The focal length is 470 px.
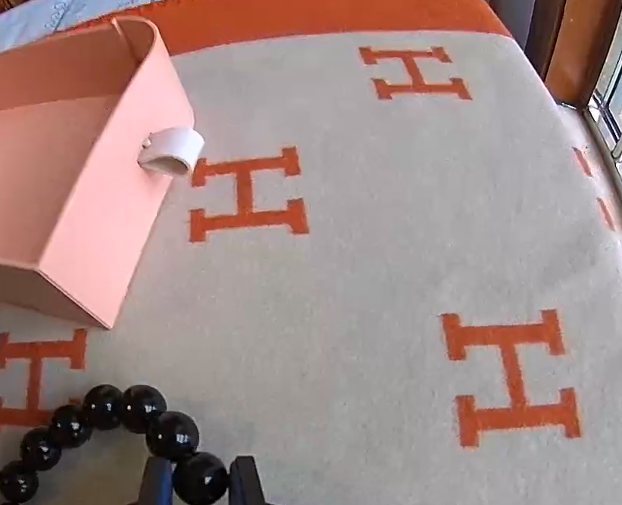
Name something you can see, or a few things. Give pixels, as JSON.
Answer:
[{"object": "black bead bracelet", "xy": [76, 425]}, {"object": "white ring", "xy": [170, 151]}]

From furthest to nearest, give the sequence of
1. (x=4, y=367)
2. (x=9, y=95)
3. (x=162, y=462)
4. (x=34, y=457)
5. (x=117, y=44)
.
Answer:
(x=9, y=95)
(x=117, y=44)
(x=4, y=367)
(x=34, y=457)
(x=162, y=462)

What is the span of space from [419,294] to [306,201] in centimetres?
5.6

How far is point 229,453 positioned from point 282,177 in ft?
0.356

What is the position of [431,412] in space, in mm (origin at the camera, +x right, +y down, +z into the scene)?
(40, 48, 138)

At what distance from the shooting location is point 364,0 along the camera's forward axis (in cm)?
25.6

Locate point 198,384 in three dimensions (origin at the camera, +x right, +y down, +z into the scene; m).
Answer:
(-0.037, 0.044, 0.146)

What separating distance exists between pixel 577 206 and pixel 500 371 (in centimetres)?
8.5

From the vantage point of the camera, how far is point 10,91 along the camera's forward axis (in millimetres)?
224

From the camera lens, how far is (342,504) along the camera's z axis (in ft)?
0.408

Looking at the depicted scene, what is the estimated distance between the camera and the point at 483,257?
164 millimetres

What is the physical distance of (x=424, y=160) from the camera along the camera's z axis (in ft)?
0.616

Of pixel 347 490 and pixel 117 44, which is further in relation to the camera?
pixel 117 44

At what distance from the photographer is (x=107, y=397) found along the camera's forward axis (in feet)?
0.434

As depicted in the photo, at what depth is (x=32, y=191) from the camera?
0.197 meters

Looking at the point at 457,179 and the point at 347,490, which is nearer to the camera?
the point at 347,490

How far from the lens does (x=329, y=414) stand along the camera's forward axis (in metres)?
0.139

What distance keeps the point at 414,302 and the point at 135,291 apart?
102 millimetres
